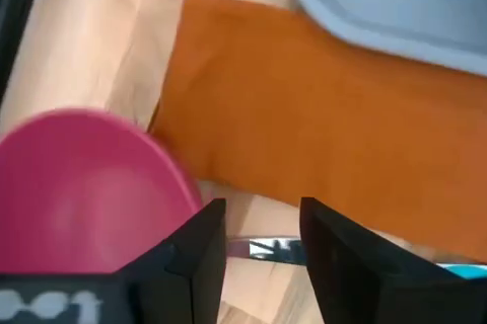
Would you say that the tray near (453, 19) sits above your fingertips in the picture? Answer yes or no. yes
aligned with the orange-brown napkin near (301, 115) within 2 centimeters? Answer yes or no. no
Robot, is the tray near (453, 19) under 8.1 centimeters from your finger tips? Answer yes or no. no
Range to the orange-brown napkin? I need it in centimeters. 21.7 centimeters
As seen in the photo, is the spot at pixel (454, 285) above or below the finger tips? below
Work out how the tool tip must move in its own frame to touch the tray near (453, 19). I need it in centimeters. 12.0 centimeters right, 6.6 centimeters up and 11.6 centimeters forward
